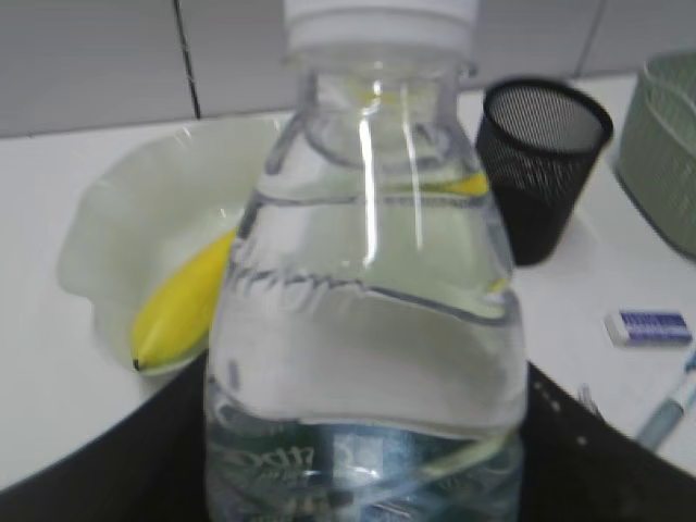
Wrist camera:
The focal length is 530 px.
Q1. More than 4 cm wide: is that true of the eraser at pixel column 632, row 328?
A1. No

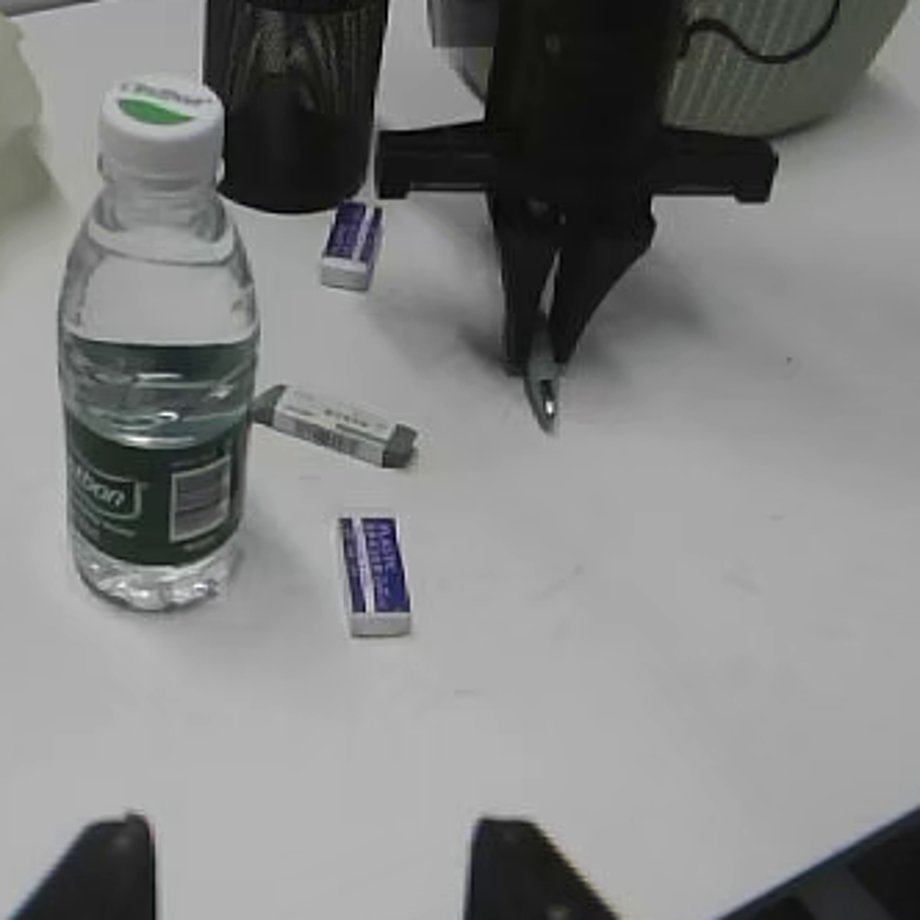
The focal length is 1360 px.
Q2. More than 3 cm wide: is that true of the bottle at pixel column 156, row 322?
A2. Yes

